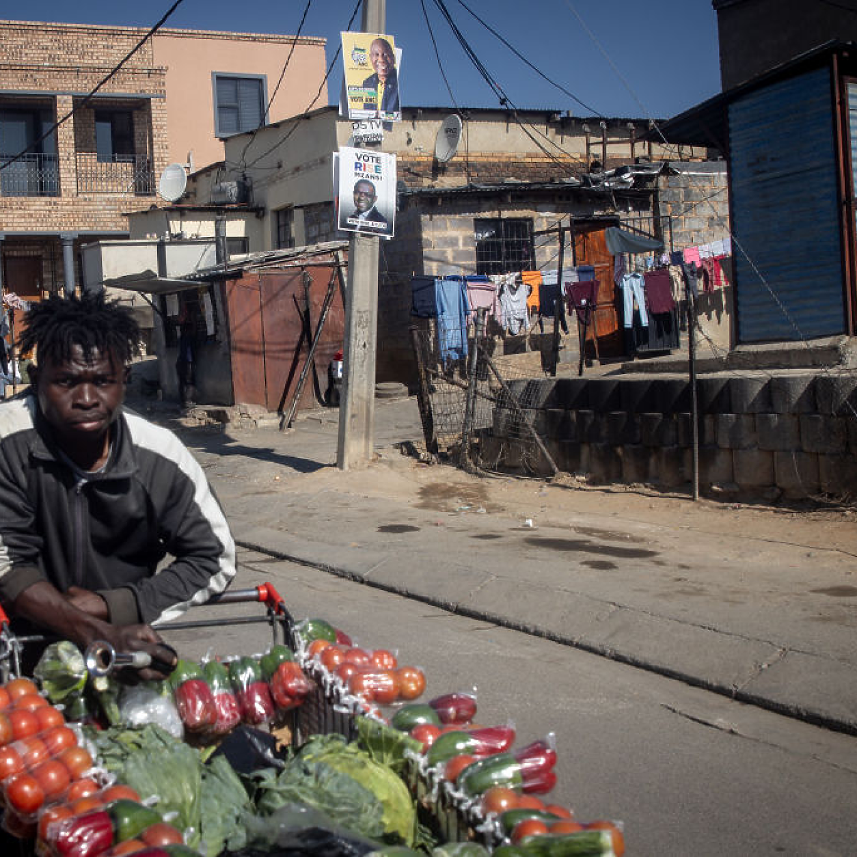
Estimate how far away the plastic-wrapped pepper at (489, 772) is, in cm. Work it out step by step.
Edge pixels: (456, 781), (521, 769)
Actual size ≈ 14.3 cm
Size in the image = sqrt((521 - 456)^2 + (781 - 769)^2) = 66 px
Focal length ≈ 980 px
Distance = focal length * actual size / size in the image = 980 * 14.3 / 66 = 212.3 cm
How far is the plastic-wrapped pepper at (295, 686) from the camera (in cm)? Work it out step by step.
Edge pixels: (276, 668), (303, 703)
Actual size ≈ 11.7 cm
Size in the image = sqrt((303 - 276)^2 + (703 - 668)^2) = 44 px
Distance = focal length * actual size / size in the image = 980 * 11.7 / 44 = 260.6 cm
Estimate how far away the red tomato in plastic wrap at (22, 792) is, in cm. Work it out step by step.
Edge pixels: (24, 773), (24, 816)
Actual size ≈ 8.8 cm
Size in the image = 816 - 773 = 43 px
Distance = focal length * actual size / size in the image = 980 * 8.8 / 43 = 200.6 cm
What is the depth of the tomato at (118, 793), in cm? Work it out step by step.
Edge pixels: (101, 797), (140, 796)
Actual size ≈ 8.1 cm
Size in the image = sqrt((140 - 101)^2 + (797 - 796)^2) = 39 px
Distance = focal length * actual size / size in the image = 980 * 8.1 / 39 = 203.5 cm
